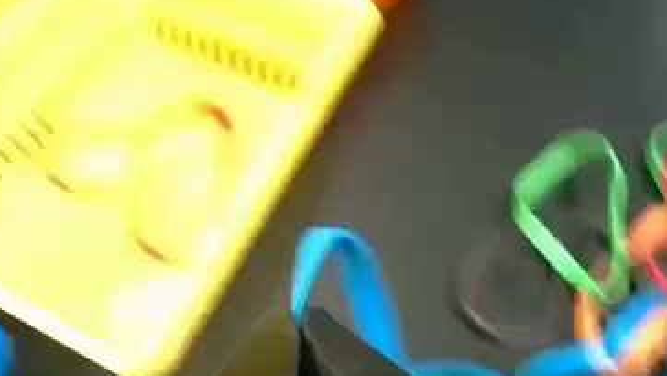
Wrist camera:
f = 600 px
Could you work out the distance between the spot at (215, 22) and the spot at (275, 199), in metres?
I'd say 0.076 metres.
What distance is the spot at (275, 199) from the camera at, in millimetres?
I'd estimate 230 millimetres.
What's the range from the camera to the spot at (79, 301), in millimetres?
It's 191 millimetres away.
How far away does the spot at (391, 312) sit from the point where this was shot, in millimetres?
Roughly 212 millimetres.
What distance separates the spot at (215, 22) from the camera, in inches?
Looks like 9.5 inches.
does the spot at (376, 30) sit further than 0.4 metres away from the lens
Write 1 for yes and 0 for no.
0
